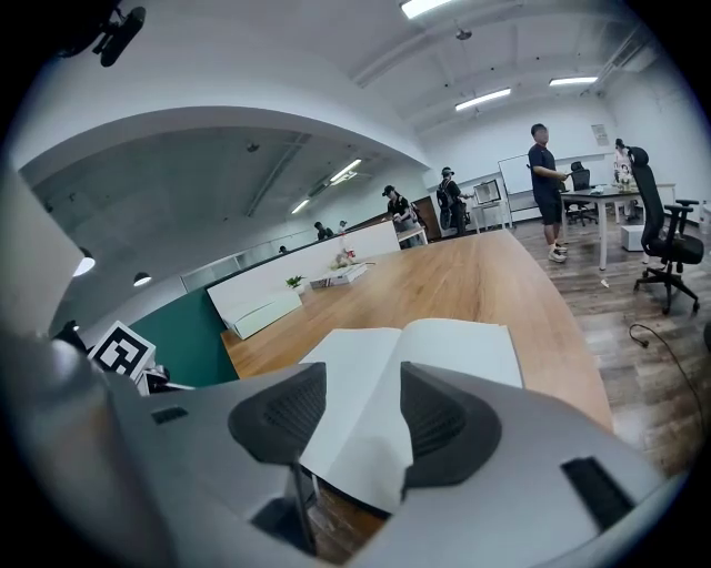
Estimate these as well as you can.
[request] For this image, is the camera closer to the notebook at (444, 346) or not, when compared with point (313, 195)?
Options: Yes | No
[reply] Yes
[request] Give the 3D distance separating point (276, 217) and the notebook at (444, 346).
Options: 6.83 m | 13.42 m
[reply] 6.83 m
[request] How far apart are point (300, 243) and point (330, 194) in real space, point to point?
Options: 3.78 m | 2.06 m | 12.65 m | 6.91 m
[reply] 2.06 m
